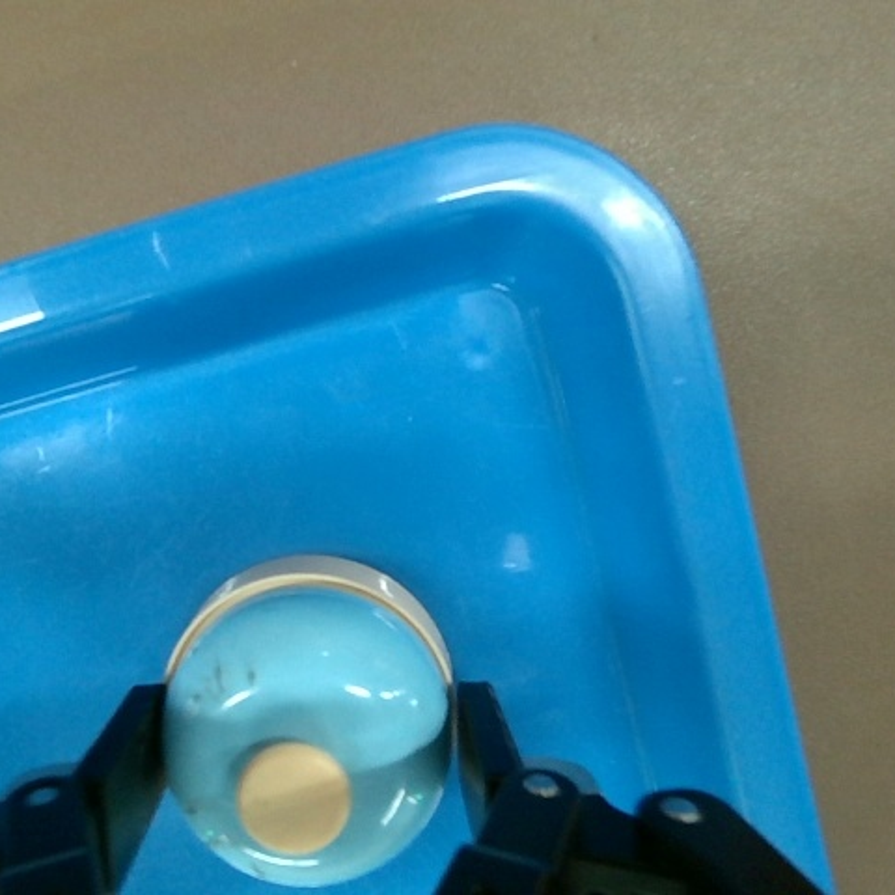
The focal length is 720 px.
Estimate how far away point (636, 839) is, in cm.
10.5
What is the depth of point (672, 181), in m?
0.153
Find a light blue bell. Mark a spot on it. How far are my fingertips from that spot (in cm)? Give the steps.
Where the fingertips would meet: pixel (311, 713), depth ~ 16.4 cm
Light blue bell: pixel (308, 716), depth ~ 12.8 cm
Ahead = object depth - fingertip depth = 12.8 - 16.4 = -3.6 cm
Right of the fingertips ~ 0.2 cm
Down from the fingertips ~ -1.3 cm
Distance = sqrt(ahead**2 + right**2 + down**2) = sqrt((-3.6)**2 + 0.2**2 + (-1.3)**2) = 3.8 cm
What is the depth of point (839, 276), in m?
0.154
